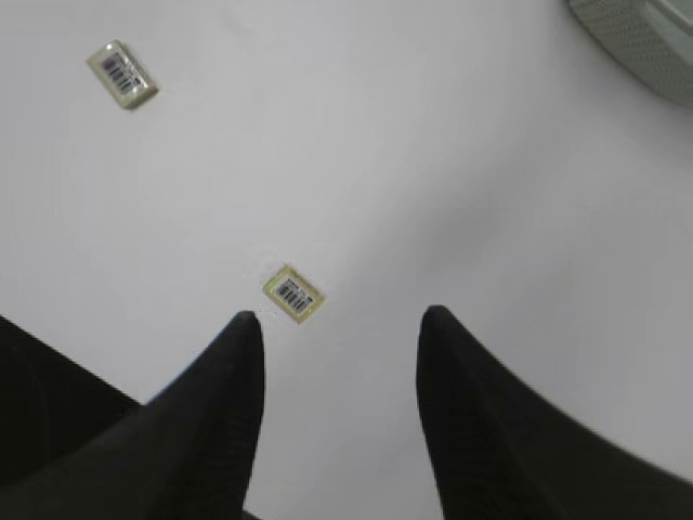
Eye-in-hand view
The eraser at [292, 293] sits 32.3 cm from the camera.
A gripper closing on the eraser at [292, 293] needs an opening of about 2.4 cm.
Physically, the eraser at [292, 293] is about 3.3 cm in length.
